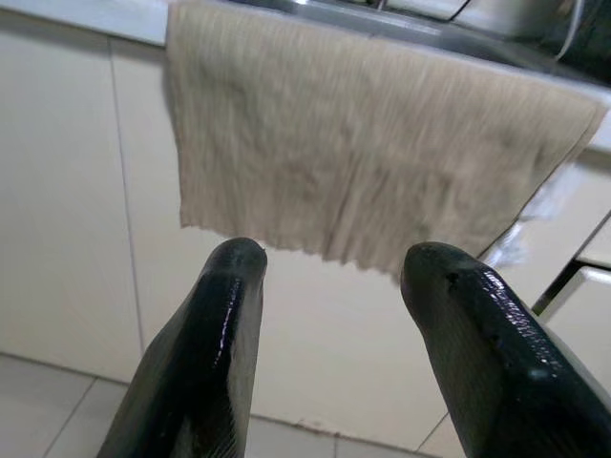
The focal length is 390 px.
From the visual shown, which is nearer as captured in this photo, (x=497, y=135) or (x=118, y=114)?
(x=497, y=135)

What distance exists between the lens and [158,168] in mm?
463

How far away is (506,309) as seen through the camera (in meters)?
0.066

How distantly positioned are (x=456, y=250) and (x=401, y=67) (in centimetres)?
28.9

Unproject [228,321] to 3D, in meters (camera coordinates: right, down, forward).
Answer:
(-0.013, 0.016, 0.064)

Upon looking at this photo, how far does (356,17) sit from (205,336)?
2.660 feet

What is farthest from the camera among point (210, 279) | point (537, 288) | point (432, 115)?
point (537, 288)

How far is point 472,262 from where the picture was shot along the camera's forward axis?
0.081 meters

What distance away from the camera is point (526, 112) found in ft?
1.121

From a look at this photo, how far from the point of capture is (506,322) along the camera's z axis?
0.209 feet

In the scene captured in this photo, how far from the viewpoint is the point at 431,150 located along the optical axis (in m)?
0.364

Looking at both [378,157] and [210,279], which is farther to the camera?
[378,157]

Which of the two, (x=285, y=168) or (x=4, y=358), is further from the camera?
(x=4, y=358)

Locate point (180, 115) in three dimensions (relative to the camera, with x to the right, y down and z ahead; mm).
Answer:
(-130, -115, 403)

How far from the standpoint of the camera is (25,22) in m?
0.384

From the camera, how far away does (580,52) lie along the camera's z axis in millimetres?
579

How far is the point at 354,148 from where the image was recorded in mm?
380

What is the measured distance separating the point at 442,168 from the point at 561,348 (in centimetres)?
33.7

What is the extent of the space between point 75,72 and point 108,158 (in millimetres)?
102

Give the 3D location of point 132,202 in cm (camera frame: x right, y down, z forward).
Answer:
(-22.6, -3.0, 50.2)

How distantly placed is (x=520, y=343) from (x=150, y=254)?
1.818 feet

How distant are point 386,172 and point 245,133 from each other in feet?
0.489

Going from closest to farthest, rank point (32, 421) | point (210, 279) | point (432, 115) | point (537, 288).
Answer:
1. point (210, 279)
2. point (432, 115)
3. point (537, 288)
4. point (32, 421)
